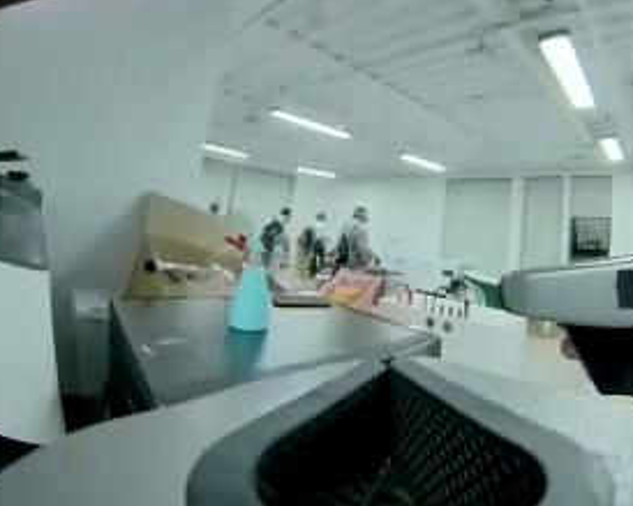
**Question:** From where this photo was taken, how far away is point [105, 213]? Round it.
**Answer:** 5 ft

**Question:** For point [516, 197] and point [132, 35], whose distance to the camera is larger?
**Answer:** point [516, 197]

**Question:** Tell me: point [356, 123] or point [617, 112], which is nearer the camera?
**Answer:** point [617, 112]

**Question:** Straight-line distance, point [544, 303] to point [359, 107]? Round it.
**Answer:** 14 ft

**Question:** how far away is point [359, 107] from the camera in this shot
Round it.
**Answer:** 13 ft

